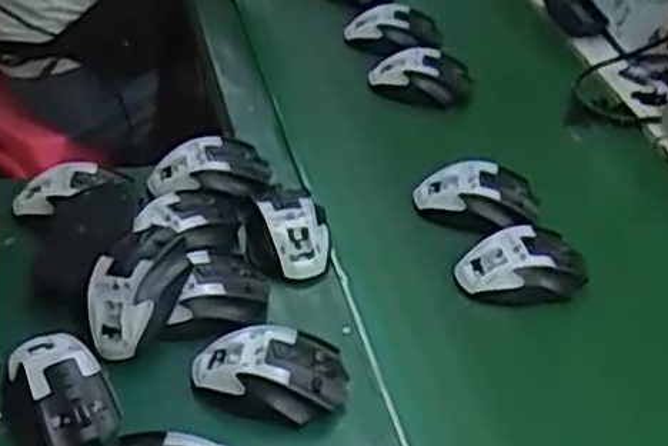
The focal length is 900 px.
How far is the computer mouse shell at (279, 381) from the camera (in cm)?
69.2
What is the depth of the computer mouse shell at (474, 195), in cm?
86.3
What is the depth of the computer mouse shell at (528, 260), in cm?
79.5
